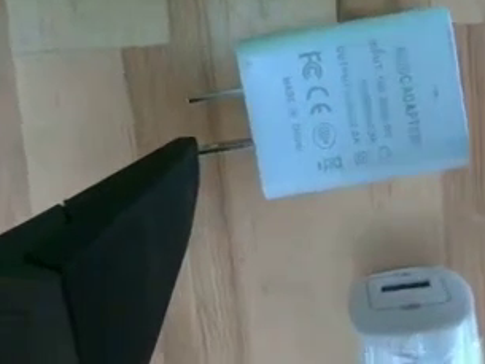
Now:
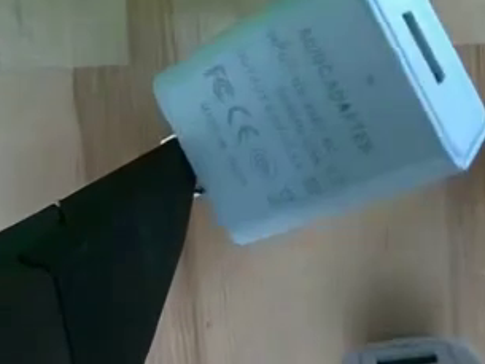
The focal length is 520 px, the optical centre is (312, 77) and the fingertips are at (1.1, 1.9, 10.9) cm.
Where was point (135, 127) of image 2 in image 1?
[179, 97]
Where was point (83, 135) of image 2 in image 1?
[133, 105]
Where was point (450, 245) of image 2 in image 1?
[444, 192]
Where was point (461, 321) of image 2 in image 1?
[452, 255]
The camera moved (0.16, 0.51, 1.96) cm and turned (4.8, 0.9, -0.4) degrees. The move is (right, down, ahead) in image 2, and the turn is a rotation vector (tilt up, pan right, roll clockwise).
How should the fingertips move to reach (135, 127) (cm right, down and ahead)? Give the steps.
Match in image 1: (179, 97)
Lens distortion: small
With the camera's turn undone = (179, 97) rotated by (-4.8, -0.9, 0.4) degrees = (169, 140)
Shift in x = 169 - 135 = 34 px
Pixels from centre = 169 - 312 = -143 px
Depth = (focal length · move right - pixels from centre · move ahead) / shift = (520 · 0.16 - (-143) · 1.96) / 34 = (83.2 - (-280.28)) / 34 = 363.48 / 34 = 10.7 cm
Right of the camera = (x - centre x) · depth / focal length = (135 - 312) · 10.7 / 520 = -3.6 cm
Down from the camera = (y - centre y) · depth / focal length = (127 - 77) · 10.7 / 520 = 1.0 cm
Offset = (right, down, depth) - fingertips = (-3.6, 1.0, 10.7) - (1.1, 1.9, 10.9) = (-4.7, -0.9, -0.2) cm
Is that point where the fingertips would close? maybe
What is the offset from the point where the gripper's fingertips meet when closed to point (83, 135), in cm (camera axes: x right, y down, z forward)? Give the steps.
Match in image 1: (133, 105)
Lens distortion: small
With the camera's turn undone = (133, 105) rotated by (-4.8, -0.9, 0.4) degrees = (122, 148)
Shift in x = 122 - 83 = 39 px
Pixels from centre = 122 - 312 = -190 px
Depth = (focal length · move right - pixels from centre · move ahead) / shift = (520 · 0.16 - (-190) · 1.96) / 39 = (83.2 - (-372.4)) / 39 = 455.6 / 39 = 11.7 cm
Right of the camera = (x - centre x) · depth / focal length = (83 - 312) · 11.7 / 520 = -5.2 cm
Down from the camera = (y - centre y) · depth / focal length = (135 - 77) · 11.7 / 520 = 1.3 cm
Offset = (right, down, depth) - fingertips = (-5.2, 1.3, 11.7) - (1.1, 1.9, 10.9) = (-6.3, -0.6, 0.8) cm
Is that point where the fingertips would close? no
